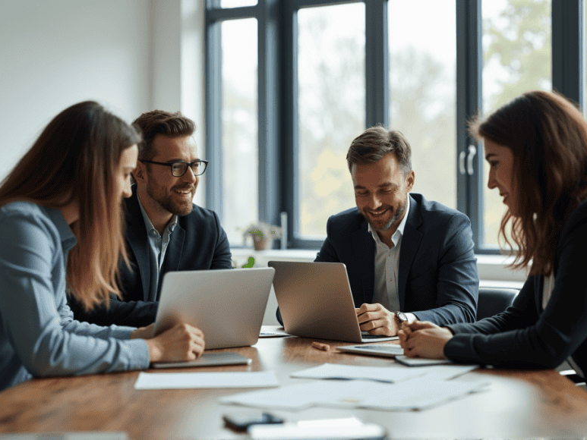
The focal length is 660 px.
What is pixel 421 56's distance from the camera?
4333 mm

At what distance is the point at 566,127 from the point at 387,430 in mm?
980

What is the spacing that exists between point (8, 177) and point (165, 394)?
0.73m

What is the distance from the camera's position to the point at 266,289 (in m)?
1.86

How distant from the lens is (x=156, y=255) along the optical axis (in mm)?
2499

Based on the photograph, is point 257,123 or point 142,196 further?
point 257,123

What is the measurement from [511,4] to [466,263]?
226 cm

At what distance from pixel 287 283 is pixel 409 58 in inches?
109

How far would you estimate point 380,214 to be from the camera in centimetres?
257

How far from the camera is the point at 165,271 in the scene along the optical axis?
8.17ft

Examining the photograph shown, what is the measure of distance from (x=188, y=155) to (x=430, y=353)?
1.31 meters

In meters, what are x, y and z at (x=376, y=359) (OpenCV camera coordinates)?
(0.21, 0.36, 1.70)

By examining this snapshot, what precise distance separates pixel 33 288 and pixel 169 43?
365 cm

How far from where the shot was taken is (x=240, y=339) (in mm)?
1887

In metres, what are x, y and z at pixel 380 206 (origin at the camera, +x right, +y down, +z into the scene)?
(0.34, -0.05, 2.56)

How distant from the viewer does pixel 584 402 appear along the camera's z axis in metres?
1.23

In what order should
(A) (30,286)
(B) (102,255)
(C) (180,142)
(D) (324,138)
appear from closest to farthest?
(A) (30,286), (B) (102,255), (C) (180,142), (D) (324,138)

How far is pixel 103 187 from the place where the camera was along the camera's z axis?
165 centimetres

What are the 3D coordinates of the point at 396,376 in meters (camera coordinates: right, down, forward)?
(0.23, 0.34, 1.45)

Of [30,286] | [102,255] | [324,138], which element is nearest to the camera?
[30,286]

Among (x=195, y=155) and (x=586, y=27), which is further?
(x=586, y=27)

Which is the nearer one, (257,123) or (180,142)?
(180,142)

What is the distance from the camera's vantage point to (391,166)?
2.56 meters
